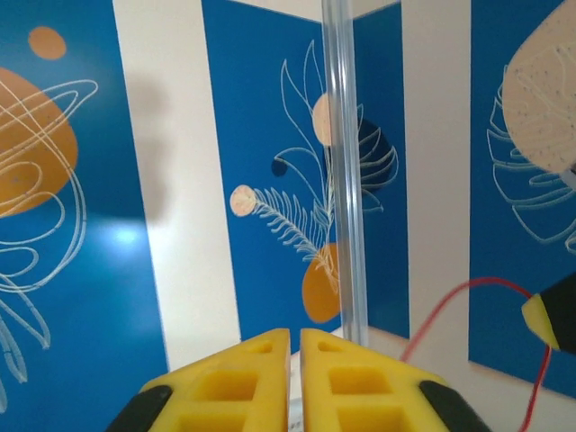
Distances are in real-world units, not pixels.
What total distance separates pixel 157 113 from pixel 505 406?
0.700 metres

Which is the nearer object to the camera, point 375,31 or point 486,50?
point 486,50

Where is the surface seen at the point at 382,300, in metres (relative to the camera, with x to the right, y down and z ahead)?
(0.193, 0.173, 0.722)

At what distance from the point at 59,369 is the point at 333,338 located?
1.515 ft

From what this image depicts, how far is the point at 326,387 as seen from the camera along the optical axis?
0.210 feet

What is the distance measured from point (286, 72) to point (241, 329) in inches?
17.63

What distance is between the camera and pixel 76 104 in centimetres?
41.0

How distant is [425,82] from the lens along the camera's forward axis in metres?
0.581

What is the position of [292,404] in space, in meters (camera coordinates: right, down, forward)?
(0.006, 0.304, 0.565)

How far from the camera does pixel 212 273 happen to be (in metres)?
0.546

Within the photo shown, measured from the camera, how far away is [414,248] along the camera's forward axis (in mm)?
650

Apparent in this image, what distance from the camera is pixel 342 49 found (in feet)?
2.179

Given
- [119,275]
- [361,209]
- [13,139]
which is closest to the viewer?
[13,139]

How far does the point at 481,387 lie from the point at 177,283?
533 millimetres

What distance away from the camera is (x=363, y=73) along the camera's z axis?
0.665 metres

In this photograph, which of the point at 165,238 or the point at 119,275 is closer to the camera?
the point at 119,275

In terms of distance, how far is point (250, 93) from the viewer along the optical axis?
0.570 meters

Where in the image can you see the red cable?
(441,306)
